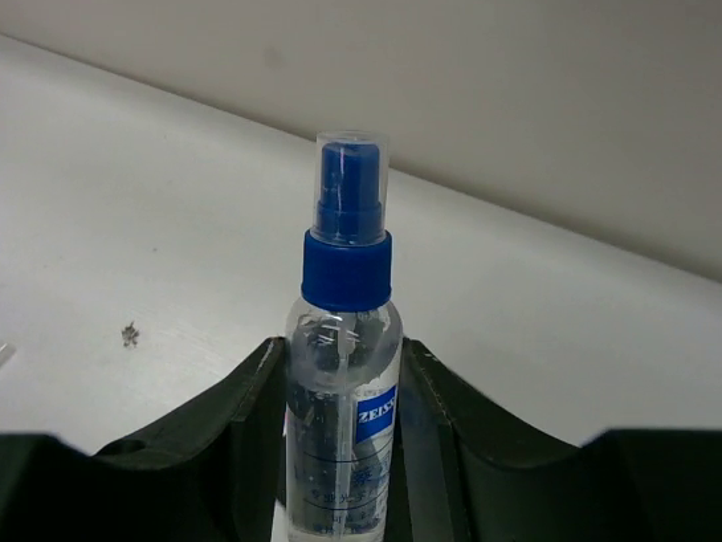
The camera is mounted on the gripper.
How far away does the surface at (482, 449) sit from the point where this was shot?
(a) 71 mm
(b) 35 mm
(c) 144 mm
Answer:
a
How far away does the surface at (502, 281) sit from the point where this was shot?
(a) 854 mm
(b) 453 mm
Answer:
b
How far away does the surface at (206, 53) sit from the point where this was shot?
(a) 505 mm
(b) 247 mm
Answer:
a
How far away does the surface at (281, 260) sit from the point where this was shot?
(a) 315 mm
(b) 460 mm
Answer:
b
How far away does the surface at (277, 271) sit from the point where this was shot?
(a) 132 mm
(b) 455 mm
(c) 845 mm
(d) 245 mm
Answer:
b
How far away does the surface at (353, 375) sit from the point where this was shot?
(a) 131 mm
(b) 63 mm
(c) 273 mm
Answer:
a
